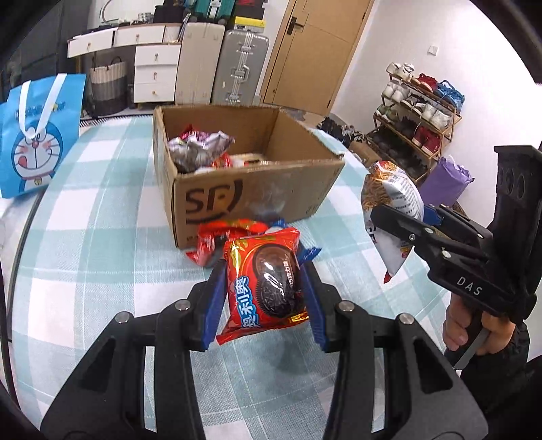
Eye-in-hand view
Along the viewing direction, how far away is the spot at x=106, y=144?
Around 33.9 centimetres
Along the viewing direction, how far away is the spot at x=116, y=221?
Around 23.6 centimetres
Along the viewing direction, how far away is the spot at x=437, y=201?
Around 119.0 centimetres
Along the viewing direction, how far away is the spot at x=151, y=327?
Around 6.3 centimetres
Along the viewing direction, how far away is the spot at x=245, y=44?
Around 119.9 centimetres
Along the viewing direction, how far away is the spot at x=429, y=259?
Around 9.3 centimetres
